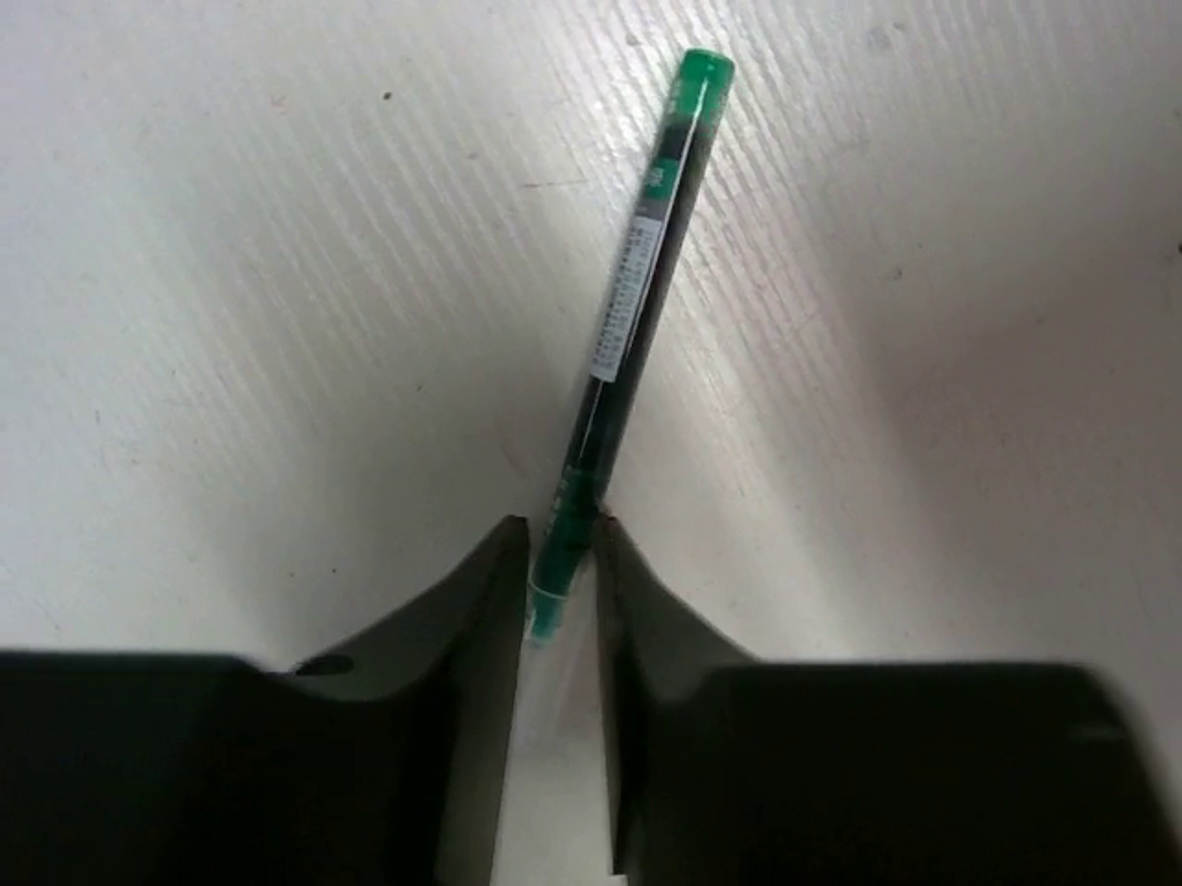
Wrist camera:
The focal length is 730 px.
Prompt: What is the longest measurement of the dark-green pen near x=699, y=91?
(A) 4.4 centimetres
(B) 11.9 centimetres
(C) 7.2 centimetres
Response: B

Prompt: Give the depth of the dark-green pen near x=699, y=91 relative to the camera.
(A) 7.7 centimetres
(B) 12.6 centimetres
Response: B

